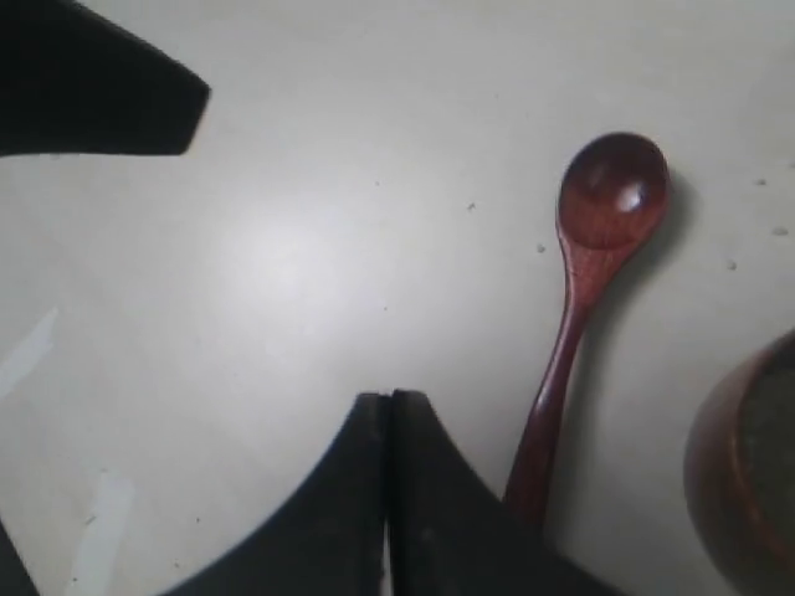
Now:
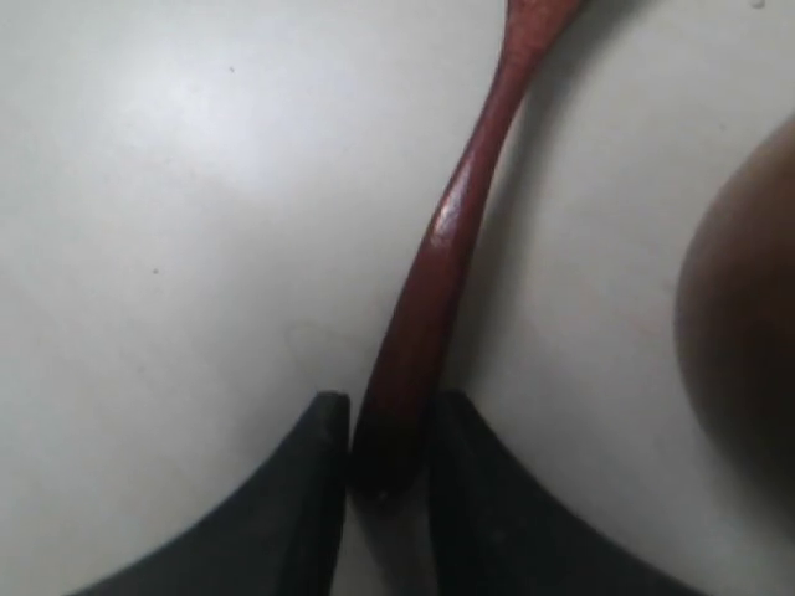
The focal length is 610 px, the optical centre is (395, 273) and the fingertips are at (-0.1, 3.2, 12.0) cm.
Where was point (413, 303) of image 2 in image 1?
[525, 459]
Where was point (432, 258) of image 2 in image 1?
[535, 430]
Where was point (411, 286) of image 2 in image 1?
[523, 447]
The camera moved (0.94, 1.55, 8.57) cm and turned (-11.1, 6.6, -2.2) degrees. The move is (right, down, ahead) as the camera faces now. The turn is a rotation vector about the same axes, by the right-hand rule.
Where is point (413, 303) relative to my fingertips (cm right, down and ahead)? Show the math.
In image 1: (525, 459)
Lens distortion: small
Corrected for the turn = (525, 459) rotated by (11.1, -6.6, 2.2) degrees = (445, 337)
Parallax in y = 337 - 303 = 34 px
Pixels from centre = 337 - 273 = 64 px
Depth = (focal length * move down - pixels from centre * move ahead) / parallax = (610 * 1.55 - 64 * 8.57) / 34 = (945.5 - 548.48) / 34 = 397.02 / 34 = 11.7 cm
Right of the camera = (x - centre x) * depth / focal length = (413 - 395) * 11.7 / 610 = 0.3 cm
Down from the camera = (y - centre y) * depth / focal length = (303 - 273) * 11.7 / 610 = 0.6 cm
From the fingertips = (right, down, depth) - fingertips = (0.3, 0.6, 11.7) - (-0.1, 3.2, 12.0) = (0.4, -2.6, -0.3) cm
Between the fingers? no
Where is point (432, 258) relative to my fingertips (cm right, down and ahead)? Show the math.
In image 1: (535, 430)
Lens distortion: small
Corrected for the turn = (535, 430) rotated by (11.1, -6.6, 2.2) degrees = (456, 310)
Parallax in y = 310 - 258 = 52 px
Pixels from centre = 310 - 273 = 37 px
Depth = (focal length * move down - pixels from centre * move ahead) / parallax = (610 * 1.55 - 37 * 8.57) / 52 = (945.5 - 317.09) / 52 = 628.41 / 52 = 12.1 cm
Right of the camera = (x - centre x) * depth / focal length = (432 - 395) * 12.1 / 610 = 0.7 cm
Down from the camera = (y - centre y) * depth / focal length = (258 - 273) * 12.1 / 610 = -0.3 cm
From the fingertips = (right, down, depth) - fingertips = (0.7, -0.3, 12.1) - (-0.1, 3.2, 12.0) = (0.8, -3.5, 0.1) cm
Between the fingers? no
